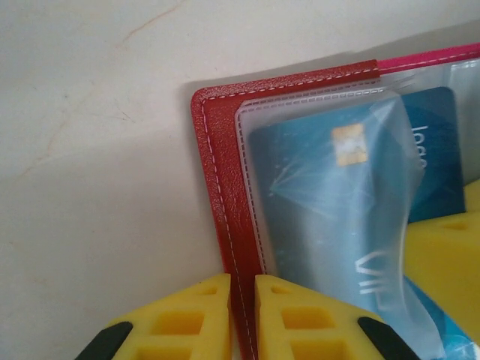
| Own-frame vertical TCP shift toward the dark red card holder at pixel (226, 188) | Up. |
